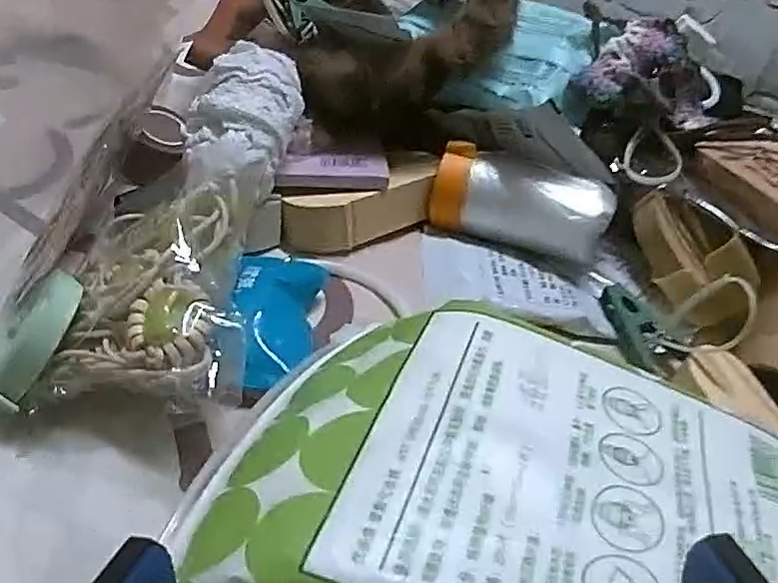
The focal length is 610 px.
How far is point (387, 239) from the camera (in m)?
0.288
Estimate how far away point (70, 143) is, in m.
0.289
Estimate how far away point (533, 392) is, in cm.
15.5
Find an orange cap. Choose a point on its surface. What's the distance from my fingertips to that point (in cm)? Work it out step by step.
Where the fingertips would meet: pixel (424, 527), depth: about 13.1 cm
Orange cap: pixel (444, 209), depth: about 28.7 cm
Forward = object depth - fingertip depth = 28.7 - 13.1 = 15.6 cm
Right of the fingertips: about 1.0 cm
Down from the fingertips: about -11.1 cm
Total distance = sqrt(forward^2 + right^2 + down^2) = sqrt(15.6^2 + 1.0^2 + (-11.1)^2) = 19.2 cm
